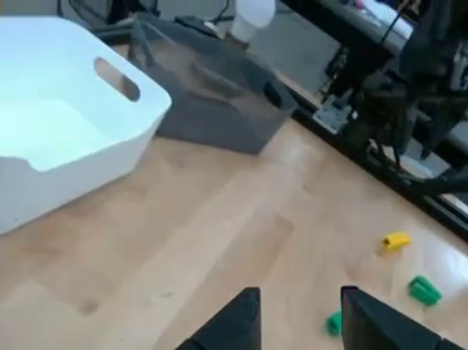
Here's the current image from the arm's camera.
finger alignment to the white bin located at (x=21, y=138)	Left: 0.222 m and up: 0.010 m.
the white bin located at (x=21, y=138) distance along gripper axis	0.263 m.
